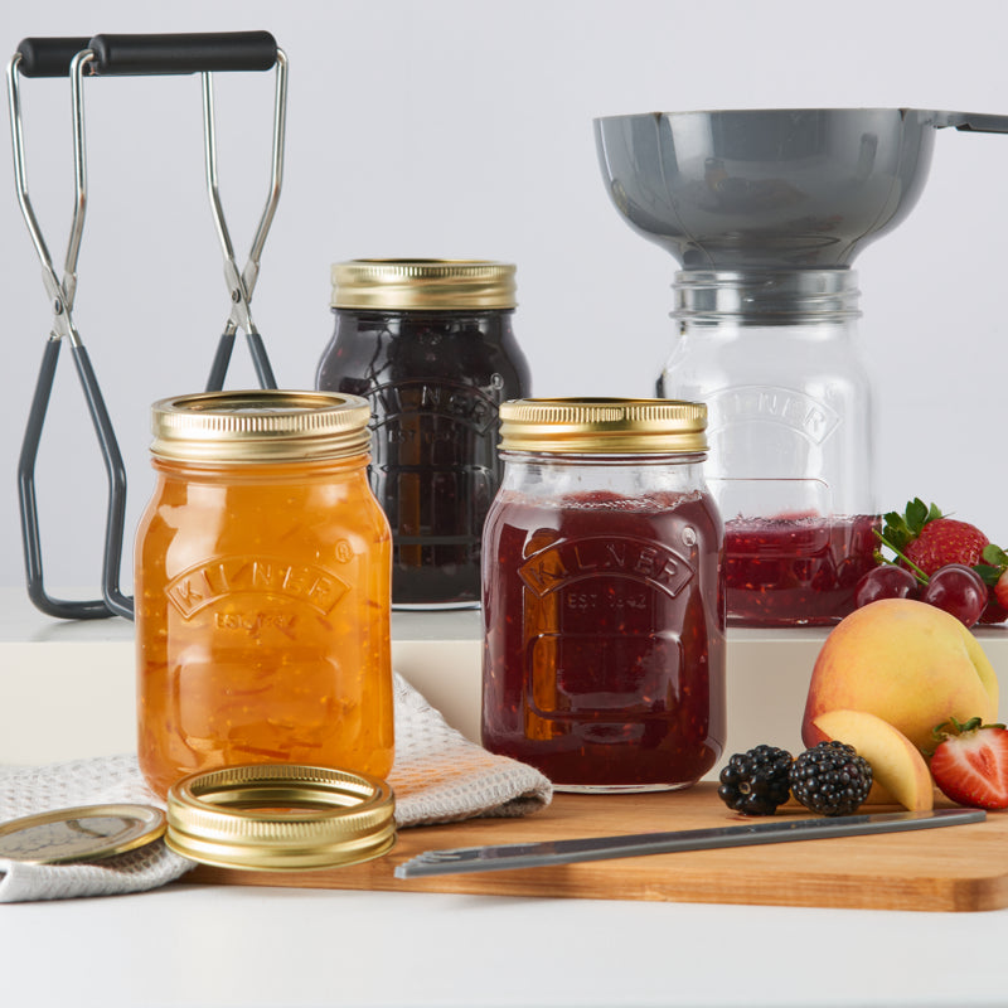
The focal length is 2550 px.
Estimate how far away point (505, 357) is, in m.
0.97
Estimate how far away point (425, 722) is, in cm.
90.7
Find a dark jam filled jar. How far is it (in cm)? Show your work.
Location: (606, 596)
Edges: (599, 400), (610, 789)
Span in pixels = √((610 − 599)² + (789 − 400)²) = 389 px
Physical span ≈ 13.0 cm
Depth = focal length × physical span ÷ span in pixels = 2550 × 13.0 ÷ 389 = 85.2 cm
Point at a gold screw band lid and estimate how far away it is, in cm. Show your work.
Location: (279, 817)
Edges: (168, 817), (392, 817)
Span in pixels = 392 − 168 = 224 px
Physical span ≈ 6.8 cm
Depth = focal length × physical span ÷ span in pixels = 2550 × 6.8 ÷ 224 = 77.4 cm
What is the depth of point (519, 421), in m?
0.85
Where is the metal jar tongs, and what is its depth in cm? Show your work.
Location: (63, 289)
Edges: (68, 616), (169, 37)
Span in pixels = √((169 − 68)² + (616 − 37)²) = 588 px
Physical span ≈ 22.4 cm
Depth = focal length × physical span ÷ span in pixels = 2550 × 22.4 ÷ 588 = 97.1 cm
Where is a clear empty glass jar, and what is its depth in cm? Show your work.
Location: (783, 434)
Edges: (757, 270), (810, 623)
Span in pixels = √((810 − 757)² + (623 − 270)²) = 357 px
Physical span ≈ 13.6 cm
Depth = focal length × physical span ÷ span in pixels = 2550 × 13.6 ÷ 357 = 97.1 cm
